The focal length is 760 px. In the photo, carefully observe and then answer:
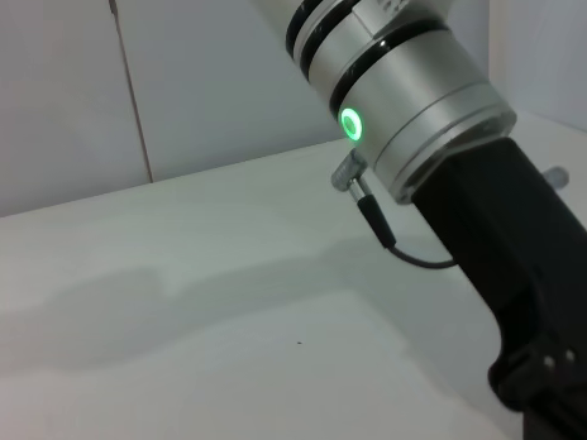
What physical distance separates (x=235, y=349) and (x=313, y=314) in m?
0.057

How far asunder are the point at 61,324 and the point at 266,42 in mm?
350

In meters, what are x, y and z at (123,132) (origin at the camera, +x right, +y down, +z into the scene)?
(-0.156, -0.081, 0.705)

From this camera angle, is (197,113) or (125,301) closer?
(125,301)

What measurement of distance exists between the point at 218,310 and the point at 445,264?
0.159m

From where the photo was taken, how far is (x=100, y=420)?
0.423 meters

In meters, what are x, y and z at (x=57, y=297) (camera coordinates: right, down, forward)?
(-0.169, 0.056, 0.552)

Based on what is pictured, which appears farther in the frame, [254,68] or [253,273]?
[254,68]

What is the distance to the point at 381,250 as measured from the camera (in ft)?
1.851

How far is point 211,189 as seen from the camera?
27.92 inches

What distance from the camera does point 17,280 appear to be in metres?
0.582

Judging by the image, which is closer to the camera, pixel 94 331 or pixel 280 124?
pixel 94 331

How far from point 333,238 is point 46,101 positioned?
11.12 inches

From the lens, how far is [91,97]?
0.694m

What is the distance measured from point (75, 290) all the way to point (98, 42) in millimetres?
239

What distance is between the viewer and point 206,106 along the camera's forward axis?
29.23 inches

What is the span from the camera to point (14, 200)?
69.7cm

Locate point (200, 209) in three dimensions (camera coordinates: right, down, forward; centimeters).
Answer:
(-8.1, -0.9, 66.9)

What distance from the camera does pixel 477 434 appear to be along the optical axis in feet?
1.250

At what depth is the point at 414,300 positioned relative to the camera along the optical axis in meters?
0.498

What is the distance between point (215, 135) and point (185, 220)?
13.6 centimetres
